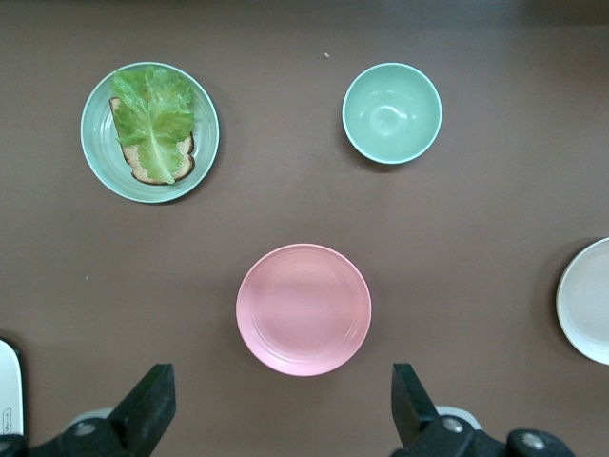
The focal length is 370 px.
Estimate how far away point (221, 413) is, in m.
0.58
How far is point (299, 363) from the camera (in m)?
0.56
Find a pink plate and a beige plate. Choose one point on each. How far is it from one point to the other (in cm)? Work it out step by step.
Pink plate: pixel (303, 309), depth ~ 56.5 cm
Beige plate: pixel (587, 301), depth ~ 54.5 cm
Gap across the image ~ 42.5 cm
Depth gap = 56.5 - 54.5 = 2.0 cm
Total distance = sqrt(gap across the image**2 + depth gap**2) = sqrt(42.5**2 + 2.0**2) = 42.5 cm
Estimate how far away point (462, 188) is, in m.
0.55
